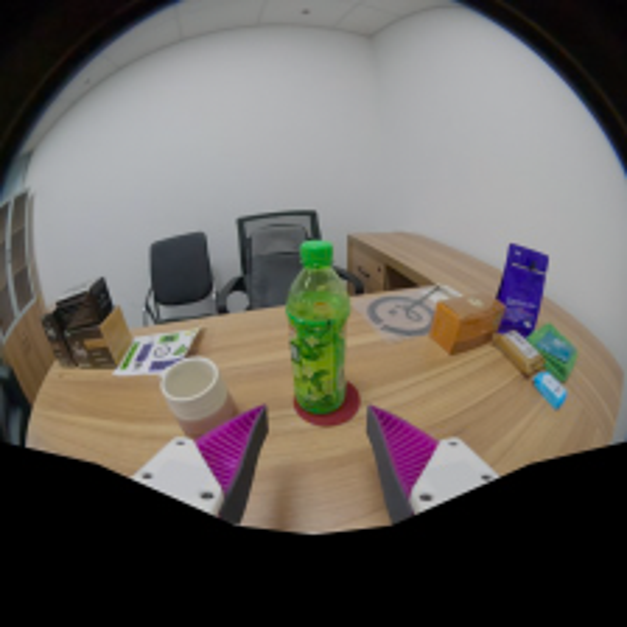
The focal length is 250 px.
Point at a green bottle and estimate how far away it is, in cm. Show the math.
Pixel: (320, 331)
Endpoints: (289, 326), (345, 326)
Size in pixels = 345 - 289 = 56 px
Actual size ≈ 5.2 cm
Depth = focal length * actual size / size in pixels = 250 * 5.2 / 56 = 23.2 cm
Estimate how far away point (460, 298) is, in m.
0.390
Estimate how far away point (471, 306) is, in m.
0.362
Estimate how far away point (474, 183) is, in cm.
78.4
